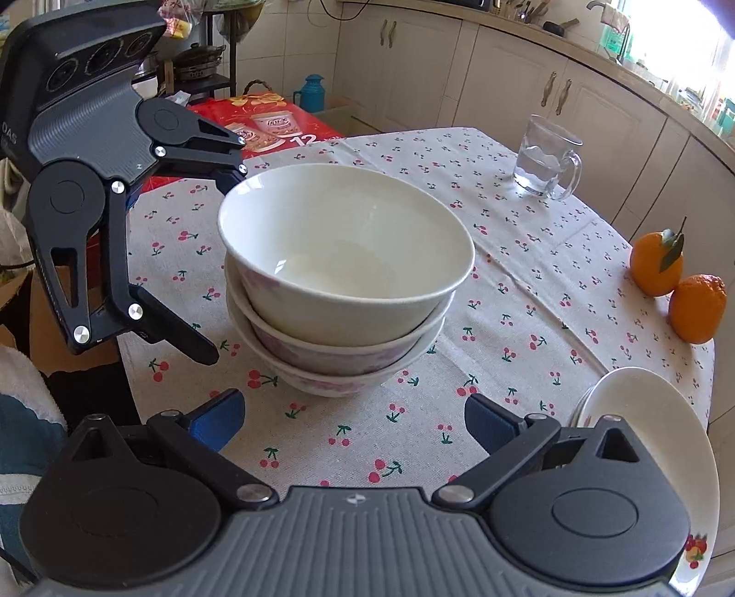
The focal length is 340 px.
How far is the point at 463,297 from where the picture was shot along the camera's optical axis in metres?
0.254

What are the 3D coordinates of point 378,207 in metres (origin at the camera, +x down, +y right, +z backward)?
(-0.060, 0.012, -0.182)

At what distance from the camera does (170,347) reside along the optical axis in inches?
7.53

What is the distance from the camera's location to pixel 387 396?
195 millimetres

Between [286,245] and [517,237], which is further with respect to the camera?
[517,237]

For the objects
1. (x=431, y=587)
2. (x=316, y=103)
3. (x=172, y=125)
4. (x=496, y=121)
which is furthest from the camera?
(x=316, y=103)

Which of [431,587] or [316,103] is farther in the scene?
[316,103]

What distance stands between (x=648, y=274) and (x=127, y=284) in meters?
0.476

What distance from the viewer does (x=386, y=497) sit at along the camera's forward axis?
0.181 ft

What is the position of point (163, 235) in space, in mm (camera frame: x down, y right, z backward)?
(-68, -164, -253)

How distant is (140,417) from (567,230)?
1.491ft

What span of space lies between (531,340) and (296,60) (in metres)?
1.809

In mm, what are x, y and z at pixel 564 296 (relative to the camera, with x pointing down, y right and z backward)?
(-18, 194, -276)

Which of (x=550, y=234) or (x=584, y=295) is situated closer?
(x=584, y=295)

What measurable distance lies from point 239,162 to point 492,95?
121.8 centimetres

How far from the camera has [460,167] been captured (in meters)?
0.401

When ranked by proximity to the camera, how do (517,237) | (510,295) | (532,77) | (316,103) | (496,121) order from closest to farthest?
(510,295), (517,237), (532,77), (496,121), (316,103)

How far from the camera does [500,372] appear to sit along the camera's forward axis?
216 millimetres

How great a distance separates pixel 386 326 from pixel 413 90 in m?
1.536

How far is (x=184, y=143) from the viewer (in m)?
0.167

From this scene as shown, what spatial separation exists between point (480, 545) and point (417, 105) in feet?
5.254

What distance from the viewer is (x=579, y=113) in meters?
0.778

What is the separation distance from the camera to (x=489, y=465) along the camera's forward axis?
2.67 inches
